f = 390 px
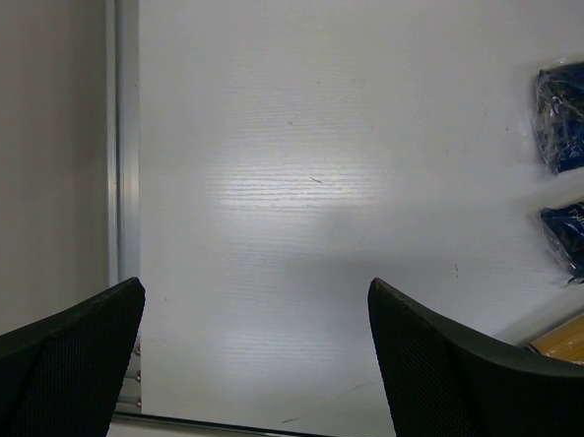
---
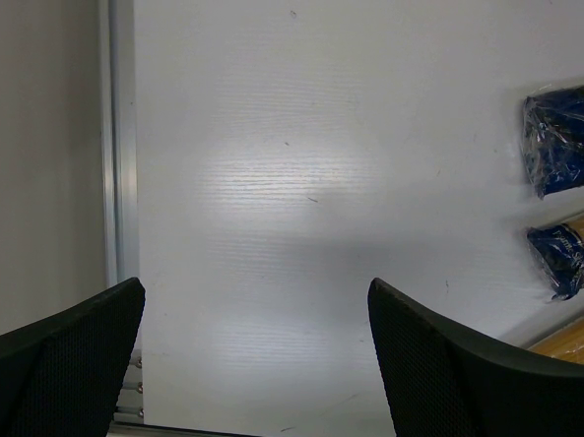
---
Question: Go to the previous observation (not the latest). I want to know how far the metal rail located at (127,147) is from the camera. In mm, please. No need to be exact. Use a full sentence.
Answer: The range from the camera to the metal rail located at (127,147) is 383 millimeters.

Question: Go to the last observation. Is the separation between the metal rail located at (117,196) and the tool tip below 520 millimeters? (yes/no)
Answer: Yes.

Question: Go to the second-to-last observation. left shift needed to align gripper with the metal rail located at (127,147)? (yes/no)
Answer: Yes.

